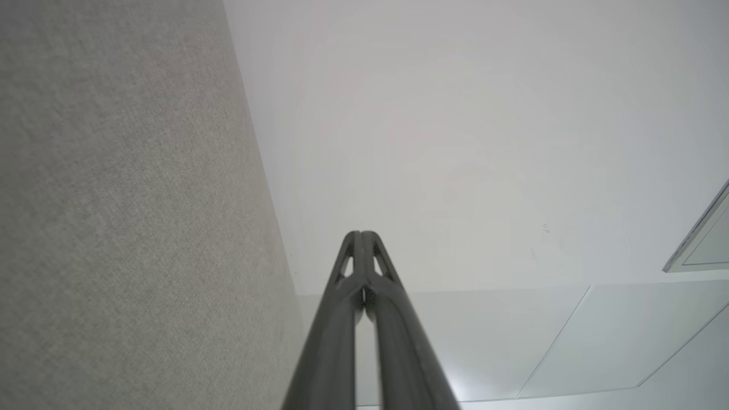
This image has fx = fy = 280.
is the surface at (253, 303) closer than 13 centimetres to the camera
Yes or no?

no

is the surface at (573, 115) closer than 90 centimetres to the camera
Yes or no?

yes

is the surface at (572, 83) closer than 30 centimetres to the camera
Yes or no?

no

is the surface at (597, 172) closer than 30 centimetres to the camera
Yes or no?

no

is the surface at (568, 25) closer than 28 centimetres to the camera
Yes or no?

no

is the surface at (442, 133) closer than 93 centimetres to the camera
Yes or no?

yes

